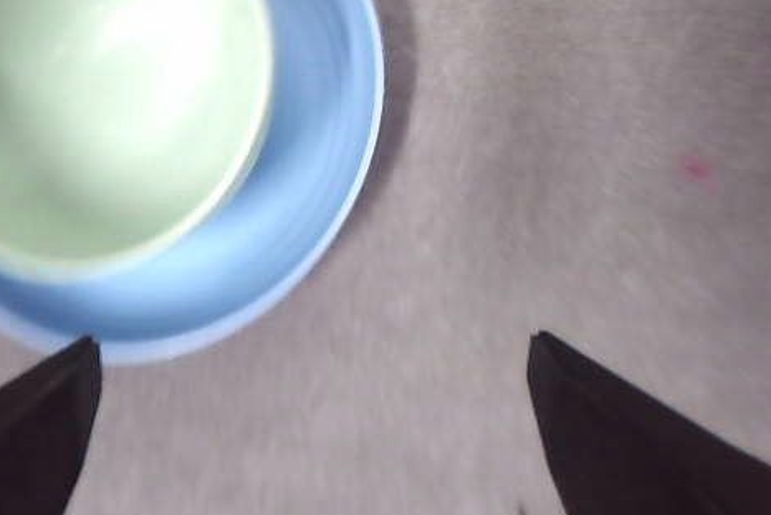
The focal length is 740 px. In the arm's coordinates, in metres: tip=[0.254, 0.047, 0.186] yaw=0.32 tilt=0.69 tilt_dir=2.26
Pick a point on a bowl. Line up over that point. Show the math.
Bowl: at (86, 83)
Where the gripper would land: (438, 373)
Gap right in the picture ≈ -0.143 m
Gap up in the picture ≈ 0.120 m
Picture right, in the arm's axes = (cos(yaw), sin(yaw)) = (cos(0.32), sin(0.32)) = (0.949, 0.315)
Picture up, in the arm's axes = (-sin(yaw), cos(yaw)) = (-0.315, 0.949)
Move = gap right × picture right + gap up × picture up = -0.143 × (0.949, 0.315) + 0.120 × (-0.315, 0.949) = (-0.174, 0.069) m
Goal = tip + move = (0.254, 0.047) + (-0.174, 0.069) = (0.080, 0.116) m
Distance to move = √((-0.174)² + 0.069²) = 0.187 m
Already lined up (within 0.02 m)? 0.187 ≥ 0.02, so no
